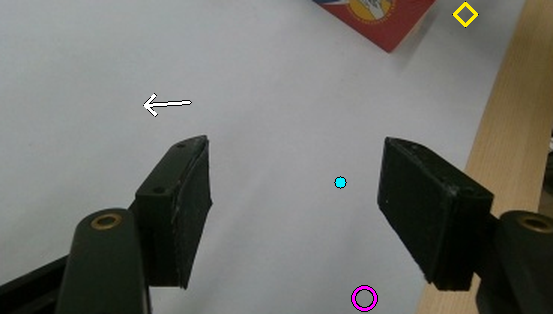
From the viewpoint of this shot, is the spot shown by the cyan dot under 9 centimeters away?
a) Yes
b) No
b)
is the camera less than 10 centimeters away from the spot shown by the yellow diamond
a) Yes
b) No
b)
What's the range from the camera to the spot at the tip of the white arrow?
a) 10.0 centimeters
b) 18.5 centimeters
b)
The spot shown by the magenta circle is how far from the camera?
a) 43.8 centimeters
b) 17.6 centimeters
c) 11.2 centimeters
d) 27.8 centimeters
b)
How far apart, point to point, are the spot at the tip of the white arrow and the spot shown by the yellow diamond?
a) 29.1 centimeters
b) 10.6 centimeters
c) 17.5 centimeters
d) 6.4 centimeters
a)
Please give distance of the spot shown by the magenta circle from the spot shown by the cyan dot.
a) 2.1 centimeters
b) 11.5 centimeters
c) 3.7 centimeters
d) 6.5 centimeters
d)
